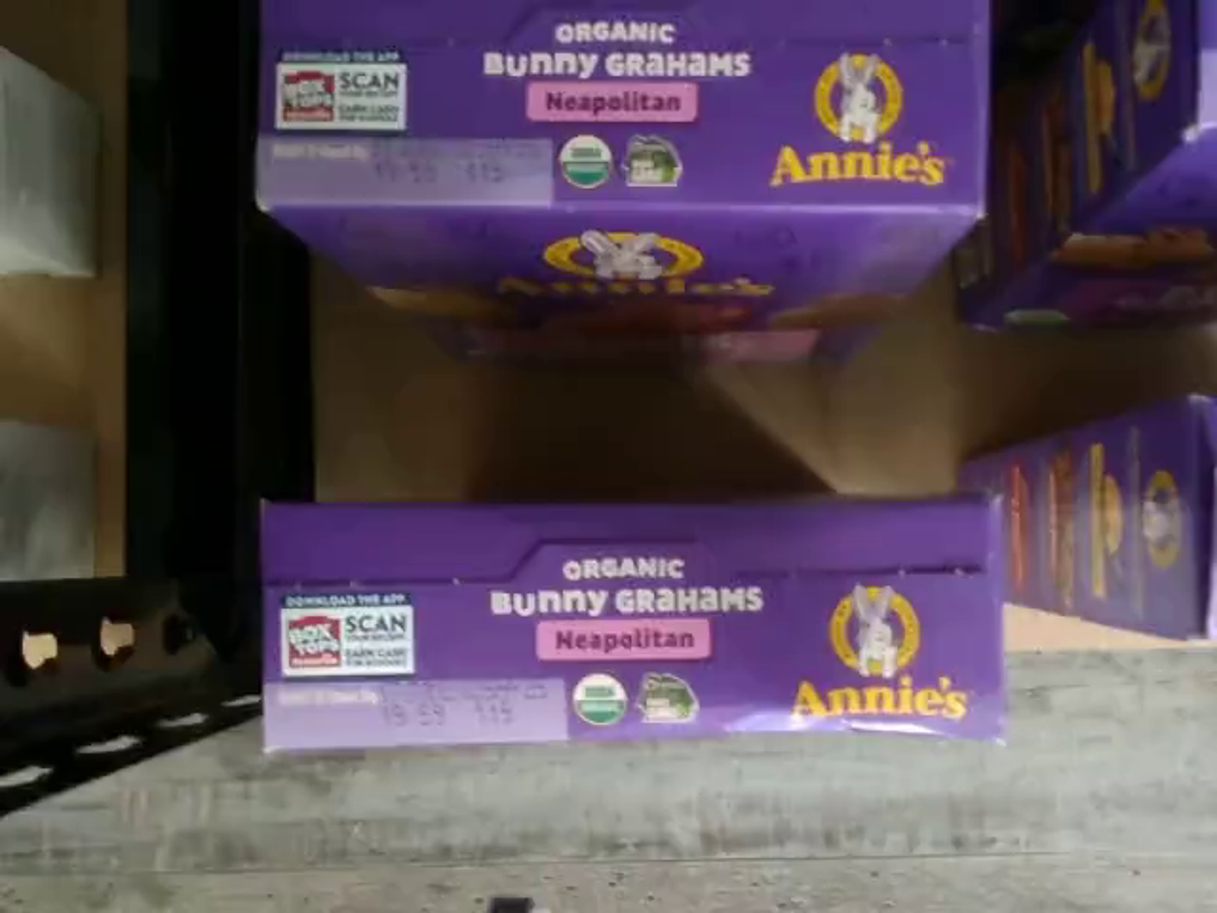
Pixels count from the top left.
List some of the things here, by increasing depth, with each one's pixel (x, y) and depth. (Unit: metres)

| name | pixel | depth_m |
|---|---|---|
| purple cracker box | [386, 626] | 0.212 |
| purple cracker box | [717, 177] | 0.213 |
| purple cracker box | [1107, 522] | 0.254 |
| purple cracker box | [1103, 202] | 0.263 |
| black metal rack | [97, 678] | 0.282 |
| white plastic package | [48, 137] | 0.395 |

